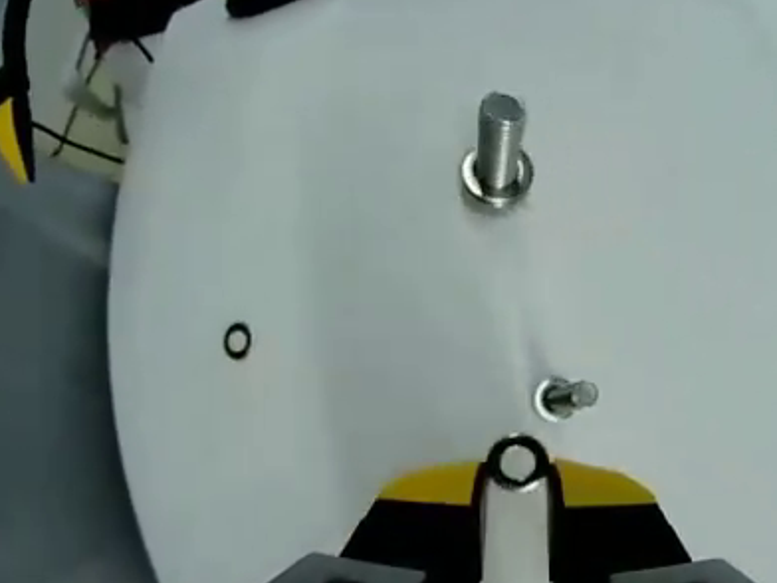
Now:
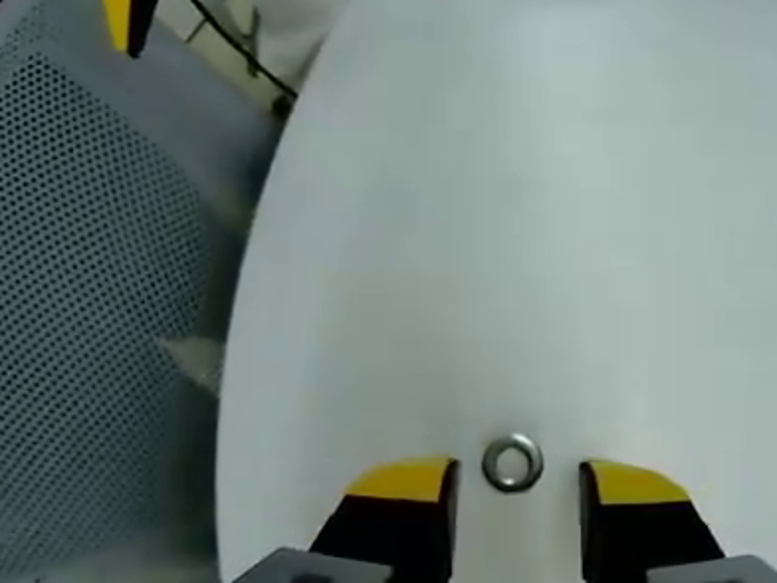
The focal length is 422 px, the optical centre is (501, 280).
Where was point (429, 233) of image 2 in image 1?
[193, 220]
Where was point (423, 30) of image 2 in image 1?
[190, 88]
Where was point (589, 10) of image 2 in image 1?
[299, 25]
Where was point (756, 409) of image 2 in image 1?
[400, 266]
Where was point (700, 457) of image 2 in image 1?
[357, 308]
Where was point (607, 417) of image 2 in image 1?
[290, 295]
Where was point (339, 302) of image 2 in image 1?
[157, 277]
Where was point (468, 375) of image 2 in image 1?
[217, 293]
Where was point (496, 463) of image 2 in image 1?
[235, 339]
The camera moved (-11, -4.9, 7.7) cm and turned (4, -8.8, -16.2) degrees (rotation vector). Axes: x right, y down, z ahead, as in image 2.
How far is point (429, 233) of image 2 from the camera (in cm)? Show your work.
In image 1: (193, 220)
Lens distortion: too large to triangulate
Depth ≈ 15.4 cm
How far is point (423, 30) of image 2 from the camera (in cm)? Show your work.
In image 1: (190, 88)
Lens distortion: too large to triangulate
Depth ≈ 20.1 cm
